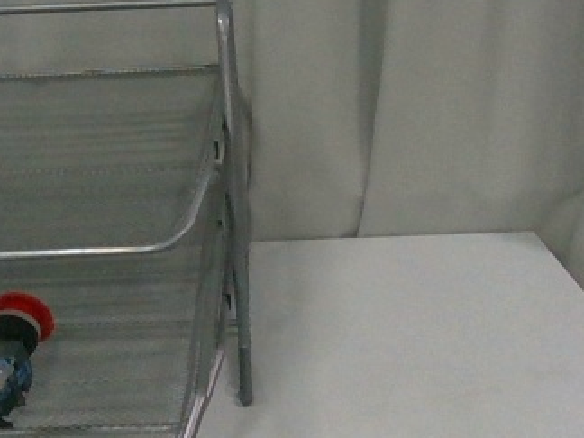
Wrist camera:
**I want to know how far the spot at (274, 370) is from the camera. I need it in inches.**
about 21.6 in

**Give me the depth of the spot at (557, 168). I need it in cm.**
about 73.9 cm

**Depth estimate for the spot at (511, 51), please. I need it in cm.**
about 68.0 cm

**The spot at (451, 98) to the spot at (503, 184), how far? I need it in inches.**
about 4.4 in

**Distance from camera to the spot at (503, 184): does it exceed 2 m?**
no

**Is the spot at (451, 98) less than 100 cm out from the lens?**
yes

